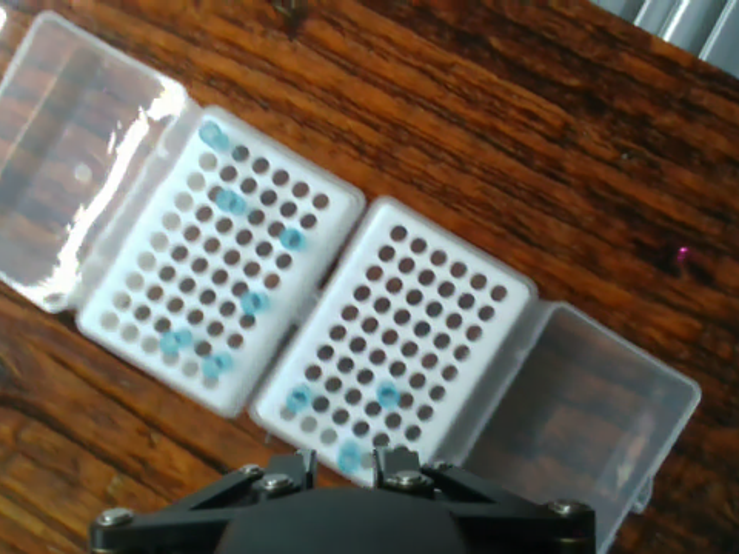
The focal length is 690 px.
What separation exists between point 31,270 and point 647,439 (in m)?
0.34

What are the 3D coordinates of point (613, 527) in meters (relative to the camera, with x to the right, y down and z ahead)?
(0.127, 0.131, 0.369)

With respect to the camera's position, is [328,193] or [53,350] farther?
[53,350]

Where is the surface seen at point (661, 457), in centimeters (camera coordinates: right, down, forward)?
(15.2, 9.4, 36.8)

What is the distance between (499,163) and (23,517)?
31.5 centimetres

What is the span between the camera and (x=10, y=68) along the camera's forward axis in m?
0.36

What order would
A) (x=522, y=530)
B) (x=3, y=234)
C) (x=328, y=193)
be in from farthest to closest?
1. (x=3, y=234)
2. (x=328, y=193)
3. (x=522, y=530)

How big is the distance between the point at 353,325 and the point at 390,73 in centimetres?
14.3

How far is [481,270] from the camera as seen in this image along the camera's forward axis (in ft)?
1.04

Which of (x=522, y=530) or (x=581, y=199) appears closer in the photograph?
(x=522, y=530)

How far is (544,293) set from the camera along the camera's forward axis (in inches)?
14.63

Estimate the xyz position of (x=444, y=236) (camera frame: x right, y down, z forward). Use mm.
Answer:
(34, -19, 320)

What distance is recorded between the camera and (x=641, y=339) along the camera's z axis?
373mm

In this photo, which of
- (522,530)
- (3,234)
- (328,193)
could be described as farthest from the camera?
(3,234)

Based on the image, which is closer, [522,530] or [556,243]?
[522,530]

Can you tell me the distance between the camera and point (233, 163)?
0.31 m

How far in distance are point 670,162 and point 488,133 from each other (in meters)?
0.10

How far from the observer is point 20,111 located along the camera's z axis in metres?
0.36

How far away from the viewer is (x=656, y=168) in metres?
0.37

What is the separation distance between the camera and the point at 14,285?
350 mm

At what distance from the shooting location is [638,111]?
37.2 centimetres

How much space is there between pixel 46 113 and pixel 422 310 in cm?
22.2

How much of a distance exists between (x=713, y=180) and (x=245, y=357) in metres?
0.26
